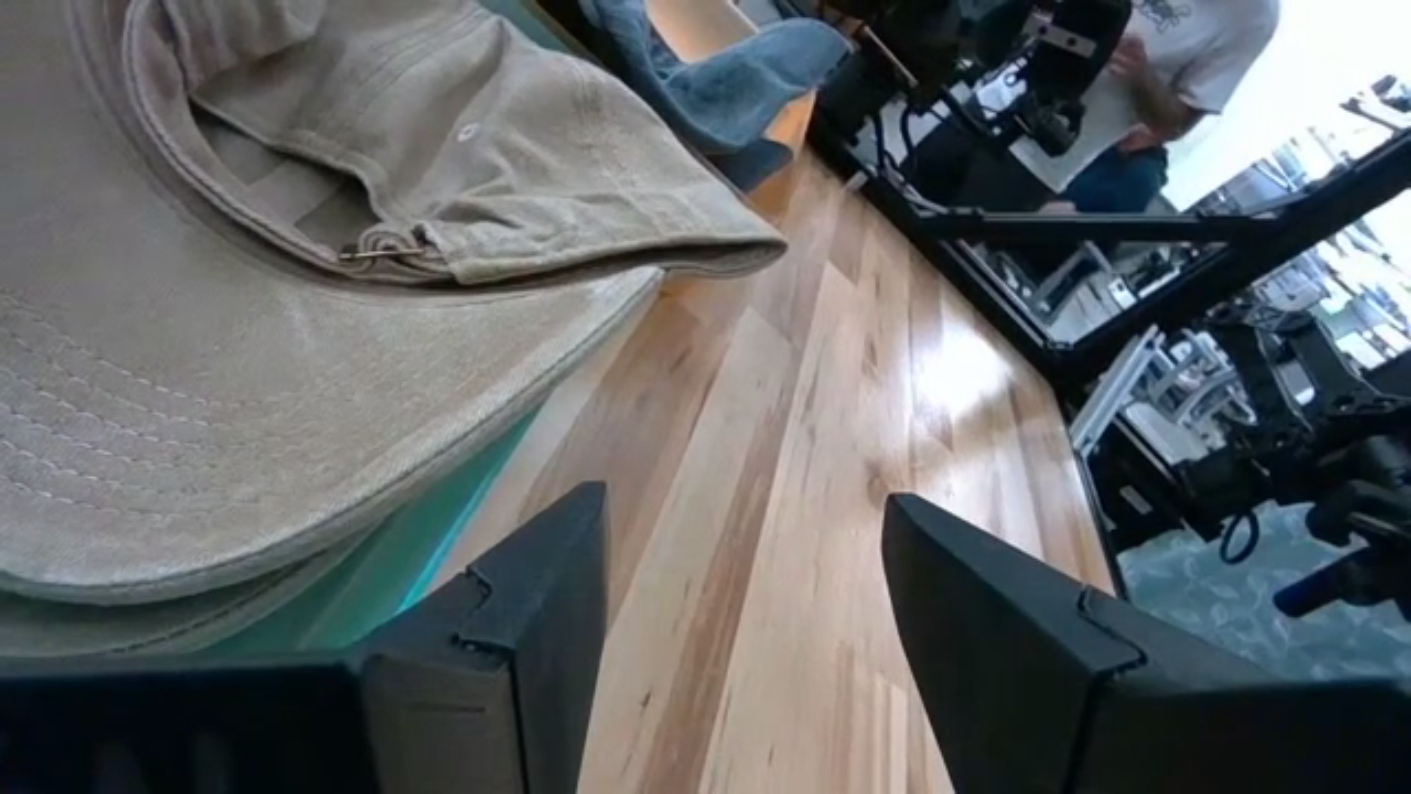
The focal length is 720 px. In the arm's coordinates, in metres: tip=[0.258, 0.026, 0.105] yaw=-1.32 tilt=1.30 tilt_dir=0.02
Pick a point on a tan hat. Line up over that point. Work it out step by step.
Tan hat: at (261, 373)
Spot straight below the gripper: (452, 770)
Offset right in the picture ≈ -0.078 m
Offset up in the picture ≈ 0.044 m
Picture right, in the arm's axes = (cos(yaw), sin(yaw)) = (cos(-1.32), sin(-1.32)) = (0.248, -0.969)
Picture up, in the arm's axes = (-sin(yaw), cos(yaw)) = (0.969, 0.248)
Move = offset right × picture right + offset up × picture up = -0.078 × (0.248, -0.969) + 0.044 × (0.969, 0.248) = (0.023, 0.086) m
New position = tip + move = (0.258, 0.026) + (0.023, 0.086) = (0.281, 0.112) m
Distance to move = √(0.023² + 0.086²) = 0.089 m
Already lined up (within 0.02 m)? 0.089 ≥ 0.02, so no
